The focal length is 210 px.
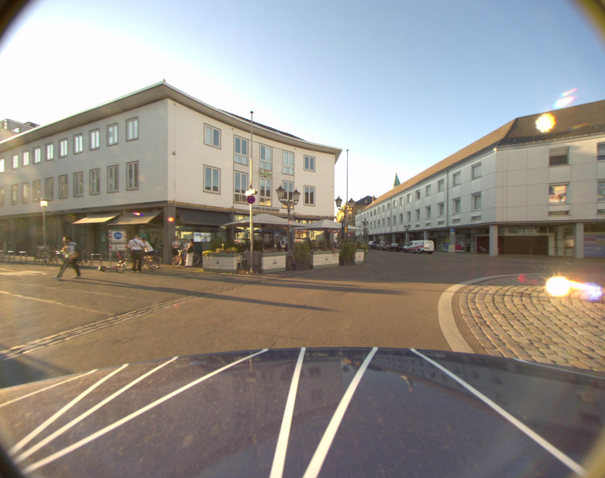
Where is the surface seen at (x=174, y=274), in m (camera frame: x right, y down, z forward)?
(-6.49, 1.67, 10.62)

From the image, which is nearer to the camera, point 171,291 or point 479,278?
point 171,291

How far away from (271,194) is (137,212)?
1013 centimetres

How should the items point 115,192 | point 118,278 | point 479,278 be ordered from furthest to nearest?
point 115,192
point 118,278
point 479,278

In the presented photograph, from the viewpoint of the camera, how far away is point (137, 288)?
7.48 metres

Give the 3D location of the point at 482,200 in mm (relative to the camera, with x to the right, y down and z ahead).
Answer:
(20509, -4661, 24316)

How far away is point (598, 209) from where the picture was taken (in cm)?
1974

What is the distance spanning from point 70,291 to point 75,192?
16473mm

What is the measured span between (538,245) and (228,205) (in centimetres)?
3313

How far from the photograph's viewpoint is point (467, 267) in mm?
12873

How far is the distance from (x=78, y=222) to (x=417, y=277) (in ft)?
77.0

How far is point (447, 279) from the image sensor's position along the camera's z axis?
28.7 ft

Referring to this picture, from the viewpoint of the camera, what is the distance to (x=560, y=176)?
20.9 metres

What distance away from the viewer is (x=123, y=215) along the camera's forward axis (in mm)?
15467

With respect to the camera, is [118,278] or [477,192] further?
[477,192]

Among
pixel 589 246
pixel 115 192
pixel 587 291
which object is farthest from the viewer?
pixel 589 246

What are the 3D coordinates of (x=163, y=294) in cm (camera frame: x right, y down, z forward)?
(-443, 168, 673)

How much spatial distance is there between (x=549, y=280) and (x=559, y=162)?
870 inches

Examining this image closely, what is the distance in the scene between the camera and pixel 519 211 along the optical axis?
2199 cm

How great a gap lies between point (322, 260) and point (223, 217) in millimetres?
9119

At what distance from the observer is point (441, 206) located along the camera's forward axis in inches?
1265

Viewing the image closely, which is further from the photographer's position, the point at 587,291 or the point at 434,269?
the point at 434,269

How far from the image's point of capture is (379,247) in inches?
1574
